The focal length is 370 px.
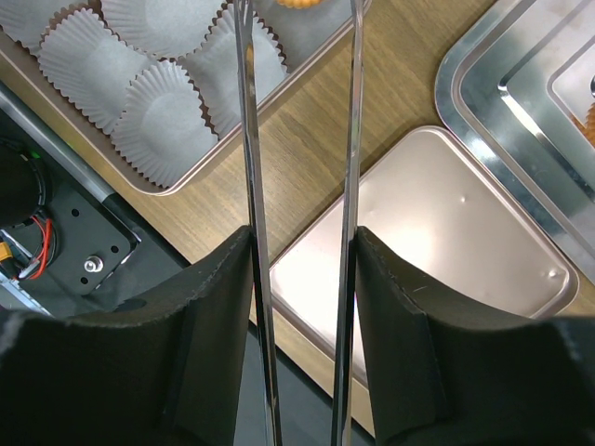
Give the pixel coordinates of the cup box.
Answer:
(317,37)

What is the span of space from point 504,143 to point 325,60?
138 millimetres

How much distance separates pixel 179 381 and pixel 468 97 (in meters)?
0.26

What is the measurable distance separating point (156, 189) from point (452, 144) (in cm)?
20.6

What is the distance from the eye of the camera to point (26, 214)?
0.815ft

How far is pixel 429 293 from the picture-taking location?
0.08 m

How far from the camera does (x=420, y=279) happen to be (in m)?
0.09

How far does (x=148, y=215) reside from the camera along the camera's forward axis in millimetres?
278

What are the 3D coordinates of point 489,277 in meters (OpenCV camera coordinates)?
(0.144, 0.040, 0.278)

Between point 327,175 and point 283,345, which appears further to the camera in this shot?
point 283,345

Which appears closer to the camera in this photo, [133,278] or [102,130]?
[102,130]

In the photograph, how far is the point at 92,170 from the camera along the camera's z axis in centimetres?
27.4

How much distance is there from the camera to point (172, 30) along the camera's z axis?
0.23m

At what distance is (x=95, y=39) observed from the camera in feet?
0.75

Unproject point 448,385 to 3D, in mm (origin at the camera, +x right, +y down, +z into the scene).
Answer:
(22, 24, 55)

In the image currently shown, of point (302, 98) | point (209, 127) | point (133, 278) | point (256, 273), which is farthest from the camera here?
point (133, 278)

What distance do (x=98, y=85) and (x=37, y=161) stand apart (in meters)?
0.08

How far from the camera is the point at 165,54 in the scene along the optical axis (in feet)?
0.75
